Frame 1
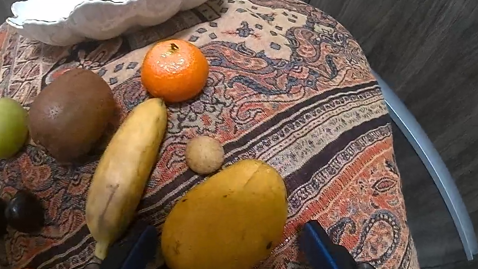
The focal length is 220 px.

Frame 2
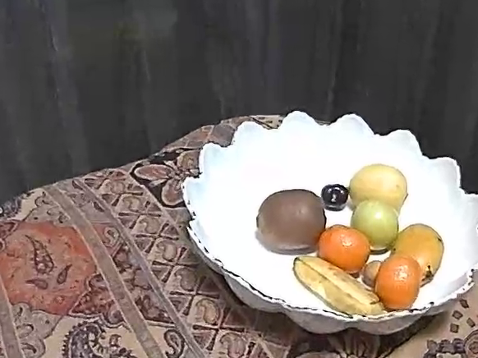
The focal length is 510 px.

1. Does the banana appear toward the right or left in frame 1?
Left
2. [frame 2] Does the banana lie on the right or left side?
Right
